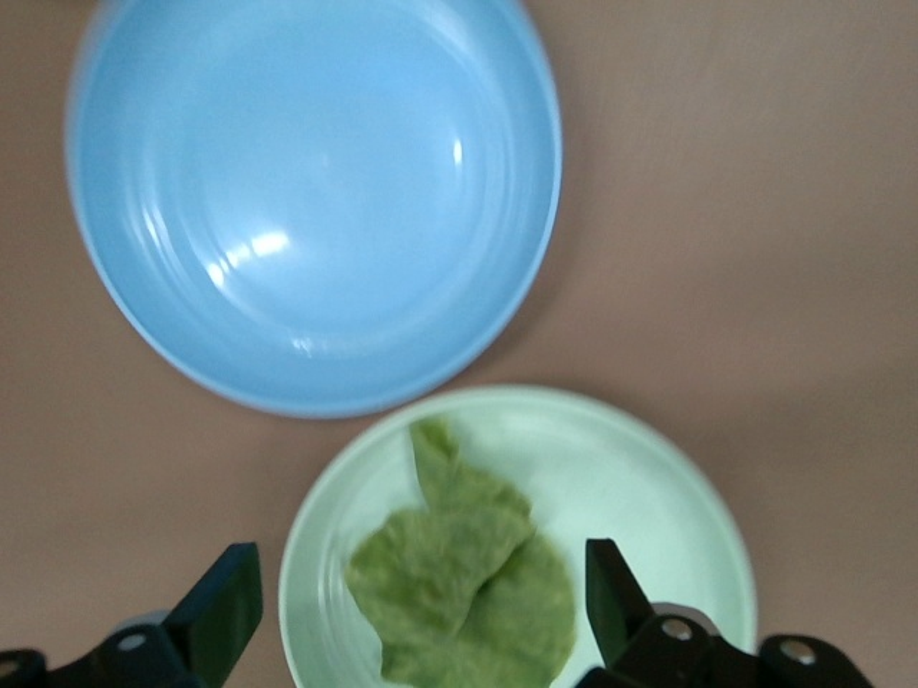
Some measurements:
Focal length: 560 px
Question: Along the line the hand is pointing, how far ahead of the fingertips does the lettuce at pixel (465,588) lie (cm)?
Answer: 4.9

Question: Tell me the up/down offset of the lettuce at pixel (465,588) relative to the end effector's line of sight in the wrist image. [cm]
Answer: 4.1 down

Question: is the gripper right of the lettuce at pixel (465,588)
Return a boolean.
Answer: False

